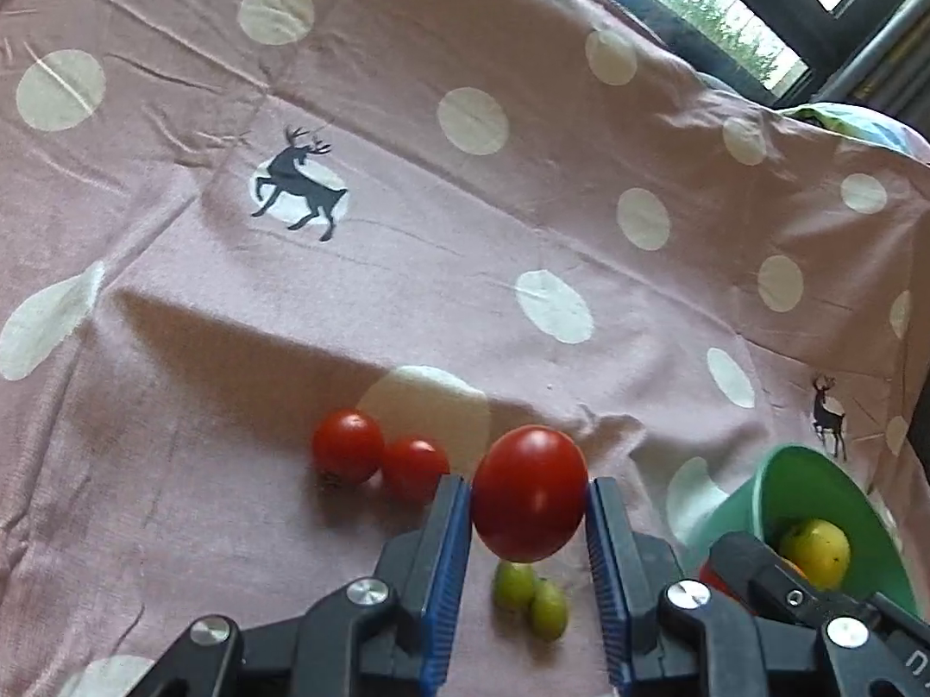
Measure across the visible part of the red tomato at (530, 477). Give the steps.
Actual size ≈ 3.2 cm
Opposite edges: (530, 426), (530, 561)
Apparent size = 561 - 426 = 135 px
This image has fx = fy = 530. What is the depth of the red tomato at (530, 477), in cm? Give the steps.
Distance = focal length × actual size / apparent size = 530 × 3.2 / 135 = 12.6 cm
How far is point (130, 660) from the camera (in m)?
0.114
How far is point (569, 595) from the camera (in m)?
0.227
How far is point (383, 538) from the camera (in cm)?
20.5
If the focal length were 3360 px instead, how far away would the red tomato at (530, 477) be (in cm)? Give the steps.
Distance = focal length × actual size / apparent size = 3360 × 3.2 / 135 = 79.6 cm
